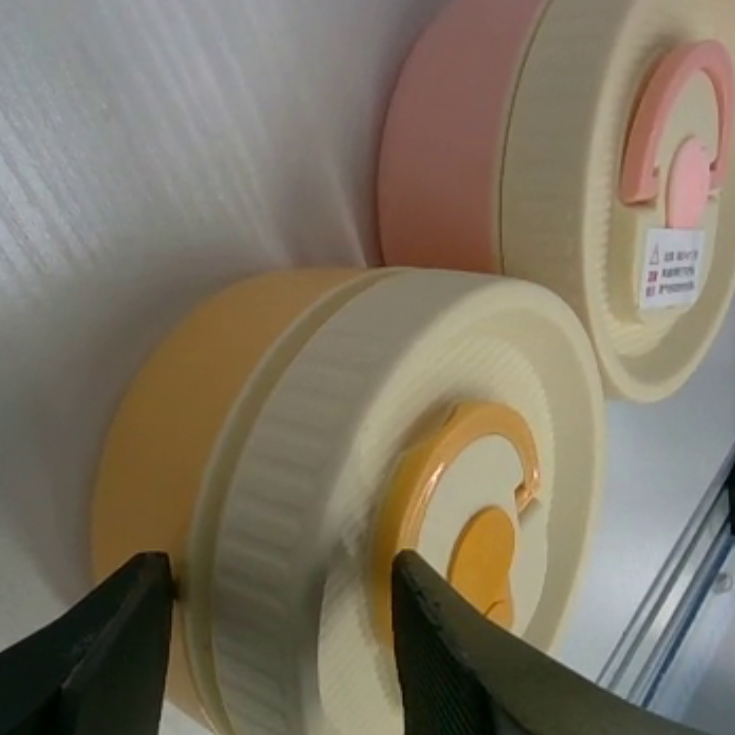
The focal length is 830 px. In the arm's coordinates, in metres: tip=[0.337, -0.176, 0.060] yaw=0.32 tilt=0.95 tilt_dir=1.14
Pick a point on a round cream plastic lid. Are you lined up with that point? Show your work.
Round cream plastic lid: at (428, 348)
Spot straight below the gripper: (272, 573)
Gap right in the image ≈ 0.022 m
Gap up in the image ≈ 0.040 m
Image right, in the arm's axes = (cos(yaw), sin(yaw)) = (cos(0.32), sin(0.32)) = (0.949, 0.315)
Image up, in the arm's axes = (-sin(yaw), cos(yaw)) = (-0.315, 0.949)
Move = gap right × image right + gap up × image up = 0.022 × (0.949, 0.315) + 0.040 × (-0.315, 0.949) = (0.008, 0.045) m
New position = tip + move = (0.337, -0.176) + (0.008, 0.045) = (0.345, -0.131) m
Distance to move = √(0.008² + 0.045²) = 0.046 m
Lined up (within 0.02 m)? 0.046 ≥ 0.02, so no
